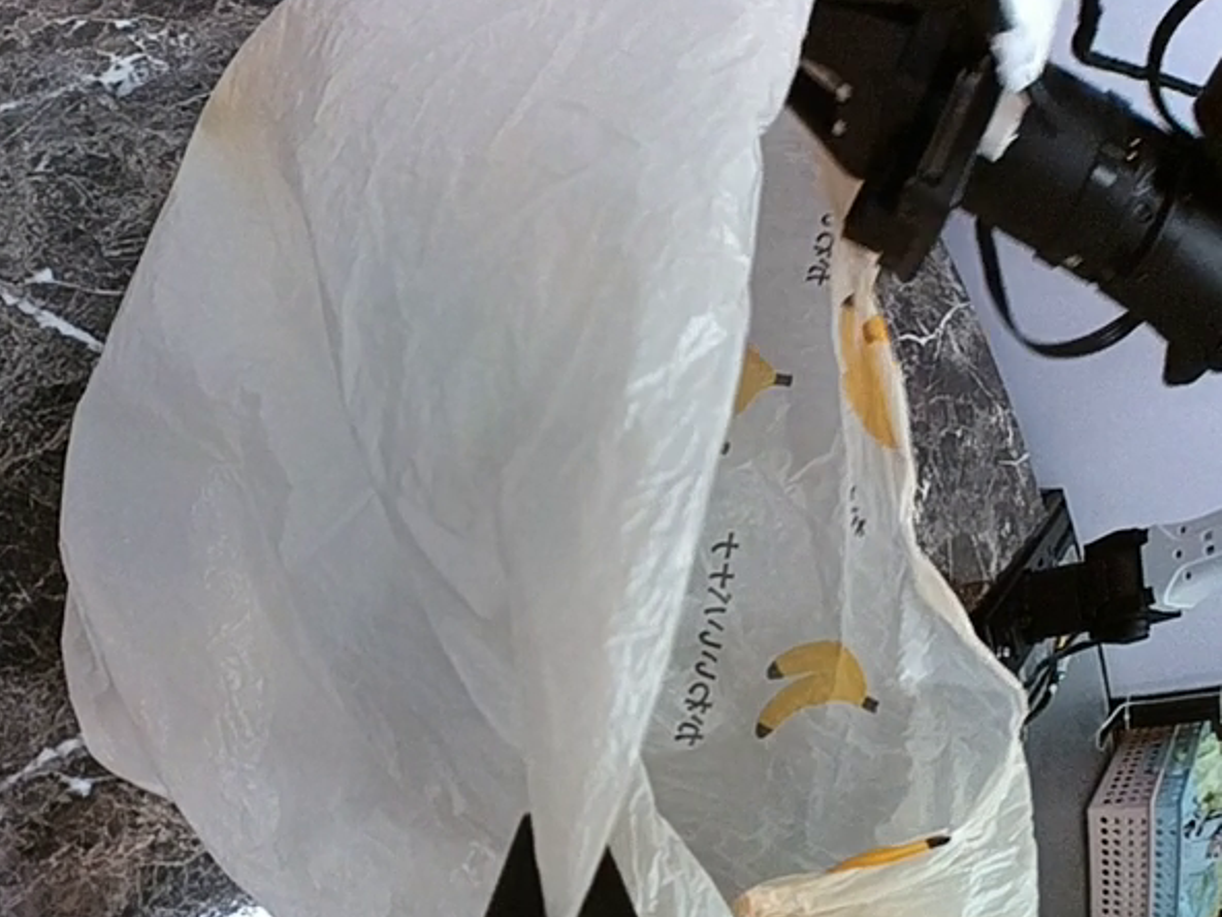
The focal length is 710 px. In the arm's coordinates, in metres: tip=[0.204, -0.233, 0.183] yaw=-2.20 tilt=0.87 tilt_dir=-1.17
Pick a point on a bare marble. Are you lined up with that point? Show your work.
Bare marble: at (54, 79)
Spot straight below the gripper: (310, 737)
Error right in the image ≈ -0.156 m
Error up in the image ≈ 0.261 m
Image right, in the arm's axes = (cos(yaw), sin(yaw)) = (cos(-2.20), sin(-2.20)) = (-0.589, -0.808)
Image up, in the arm's axes = (-sin(yaw), cos(yaw)) = (0.808, -0.589)
Move = error right · image right + error up · image up = -0.156 · (-0.589, -0.808) + 0.261 · (0.808, -0.589) = (0.303, -0.028) m
Goal = tip + move = (0.204, -0.233) + (0.303, -0.028) = (0.507, -0.261) m
Length of the move = √(0.303² + (-0.028)²) = 0.304 m
Lined up (within 0.02 m)? 0.304 ≥ 0.02, so no
